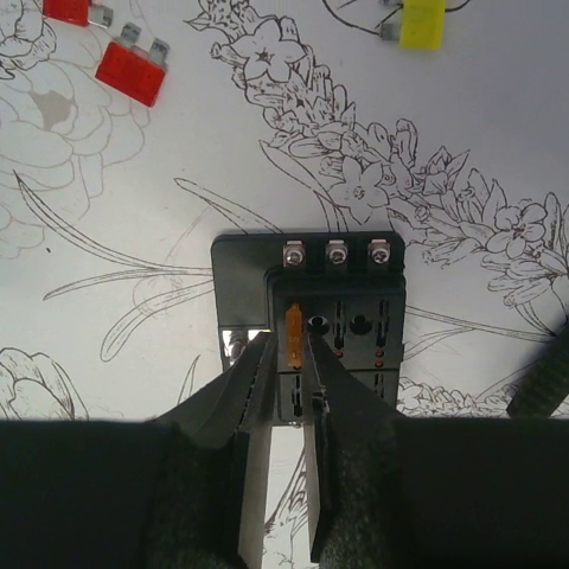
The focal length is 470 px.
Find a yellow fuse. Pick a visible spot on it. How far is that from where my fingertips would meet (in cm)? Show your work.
Where the fingertips would meet: at (277, 343), depth ≈ 14.9 cm
Yellow fuse: at (422, 30), depth ≈ 14.3 cm
Forward = object depth - fingertip depth = 14.3 - 14.9 = -0.6 cm
Right of the fingertips ≈ 4.5 cm
Down from the fingertips ≈ -9.7 cm
Straight-line distance = √(forward² + right² + down²) = √((-0.6)² + 4.5² + (-9.7)²) = 10.7 cm
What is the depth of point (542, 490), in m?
0.031
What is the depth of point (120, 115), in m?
0.154
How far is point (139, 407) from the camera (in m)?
0.203
